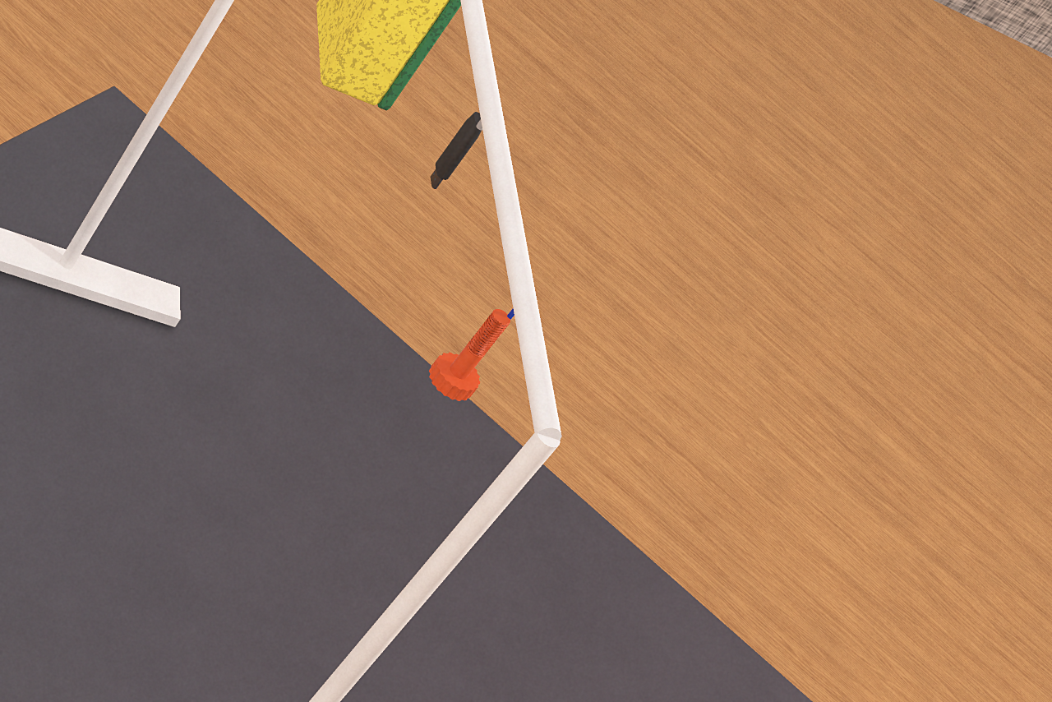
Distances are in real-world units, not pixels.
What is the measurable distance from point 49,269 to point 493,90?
56.8 centimetres

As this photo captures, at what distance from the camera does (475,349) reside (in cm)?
81.7

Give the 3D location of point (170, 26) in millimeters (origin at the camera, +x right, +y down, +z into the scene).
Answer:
(-462, -421, 2815)

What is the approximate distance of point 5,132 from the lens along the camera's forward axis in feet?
8.19

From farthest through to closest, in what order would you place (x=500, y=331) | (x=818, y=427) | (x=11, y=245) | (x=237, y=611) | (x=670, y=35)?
(x=670, y=35) > (x=818, y=427) > (x=11, y=245) > (x=237, y=611) > (x=500, y=331)

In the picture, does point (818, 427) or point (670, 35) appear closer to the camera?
point (818, 427)

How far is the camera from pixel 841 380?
313.1 centimetres

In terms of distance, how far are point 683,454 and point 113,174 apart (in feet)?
5.08

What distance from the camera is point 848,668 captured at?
268.0 cm

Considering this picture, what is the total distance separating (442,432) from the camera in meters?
1.50

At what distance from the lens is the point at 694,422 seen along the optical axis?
112.53 inches

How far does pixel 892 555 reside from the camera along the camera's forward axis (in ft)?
9.51

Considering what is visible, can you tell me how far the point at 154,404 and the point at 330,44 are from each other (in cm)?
37.3

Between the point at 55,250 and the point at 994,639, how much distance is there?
1.83 meters

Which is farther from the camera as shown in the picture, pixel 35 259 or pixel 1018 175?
pixel 1018 175

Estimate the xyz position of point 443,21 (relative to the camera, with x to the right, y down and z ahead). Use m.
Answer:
(-0.040, -0.158, 1.041)

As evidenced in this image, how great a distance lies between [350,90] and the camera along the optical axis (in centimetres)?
106.5
